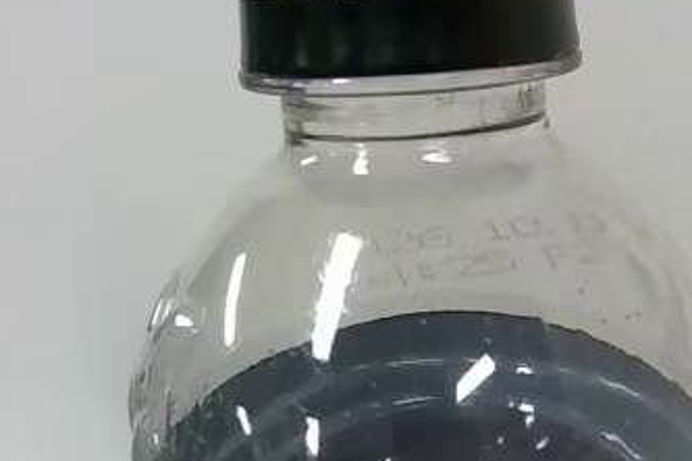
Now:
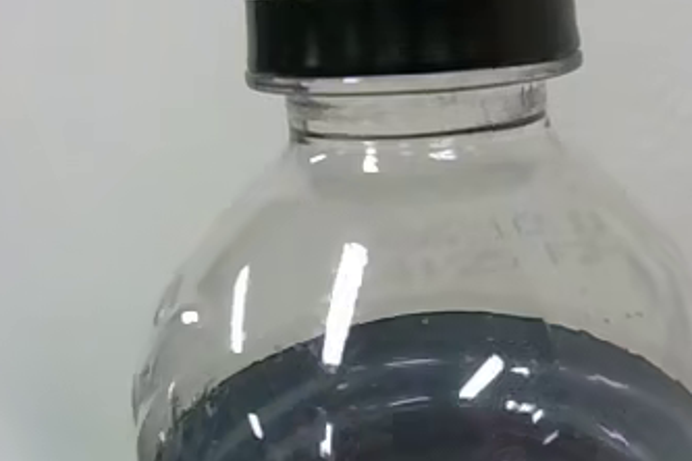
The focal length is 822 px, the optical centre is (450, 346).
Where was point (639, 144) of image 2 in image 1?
[681, 167]
